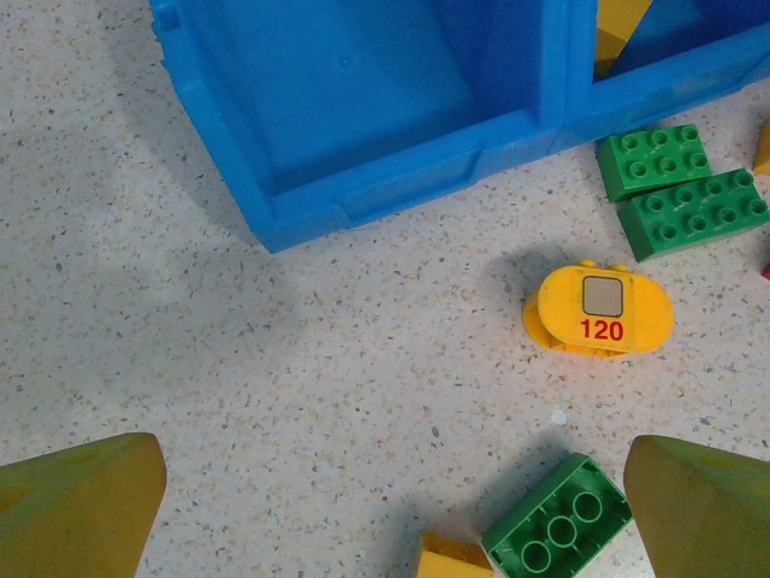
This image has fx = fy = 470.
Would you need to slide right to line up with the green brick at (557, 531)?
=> Yes
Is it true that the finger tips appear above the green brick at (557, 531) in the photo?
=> Yes
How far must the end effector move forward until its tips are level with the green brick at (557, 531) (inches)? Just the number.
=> 2.9
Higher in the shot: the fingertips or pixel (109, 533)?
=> The fingertips
